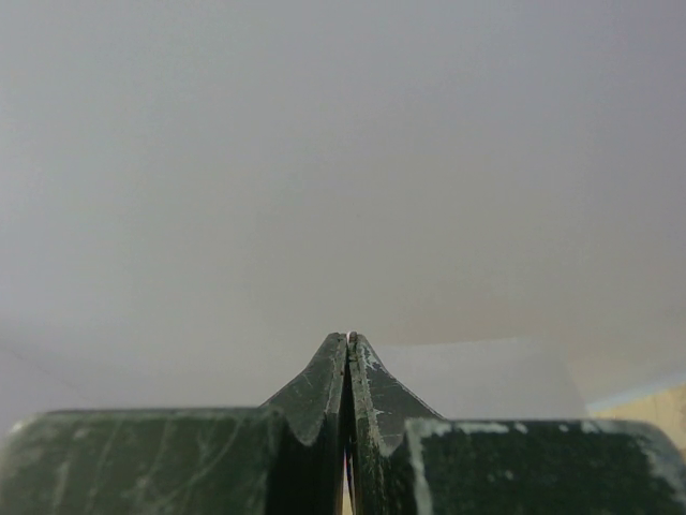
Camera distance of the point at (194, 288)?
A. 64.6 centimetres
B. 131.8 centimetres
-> A
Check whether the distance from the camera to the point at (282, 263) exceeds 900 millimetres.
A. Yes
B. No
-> B
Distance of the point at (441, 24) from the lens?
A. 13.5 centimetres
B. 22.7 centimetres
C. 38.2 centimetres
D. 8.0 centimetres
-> C
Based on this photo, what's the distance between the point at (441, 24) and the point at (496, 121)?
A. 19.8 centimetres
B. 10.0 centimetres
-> B
